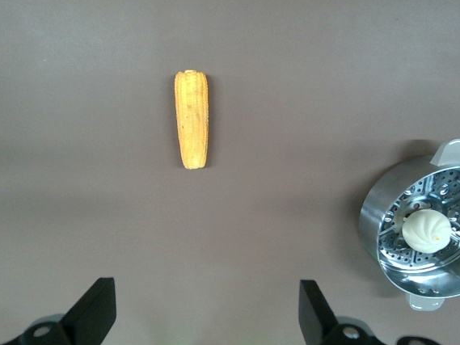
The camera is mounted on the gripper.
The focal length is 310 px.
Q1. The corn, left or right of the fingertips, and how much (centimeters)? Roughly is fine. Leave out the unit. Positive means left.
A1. 5

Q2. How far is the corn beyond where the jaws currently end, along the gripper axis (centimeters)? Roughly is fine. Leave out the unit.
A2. 33

